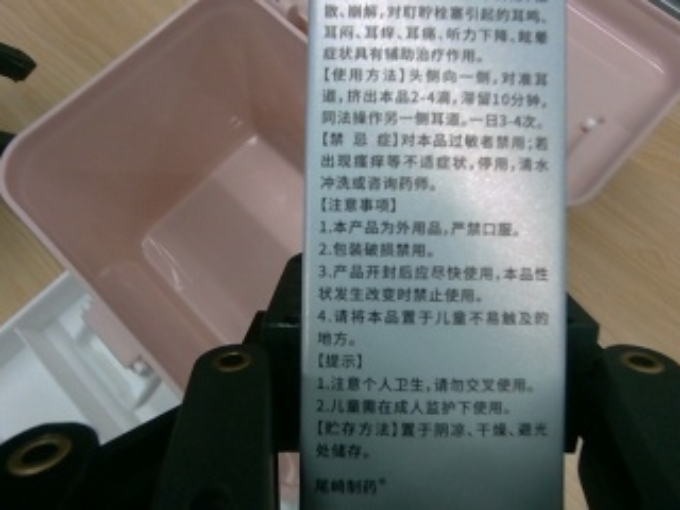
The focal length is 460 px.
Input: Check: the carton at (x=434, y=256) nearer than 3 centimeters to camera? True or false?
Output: false
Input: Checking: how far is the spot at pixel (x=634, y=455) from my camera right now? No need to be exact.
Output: 5 centimeters
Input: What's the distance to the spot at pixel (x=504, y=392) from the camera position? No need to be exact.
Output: 7 centimeters
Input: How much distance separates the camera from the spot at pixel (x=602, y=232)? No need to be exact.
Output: 32 centimeters
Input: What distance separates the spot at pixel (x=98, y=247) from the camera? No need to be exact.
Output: 29 centimeters
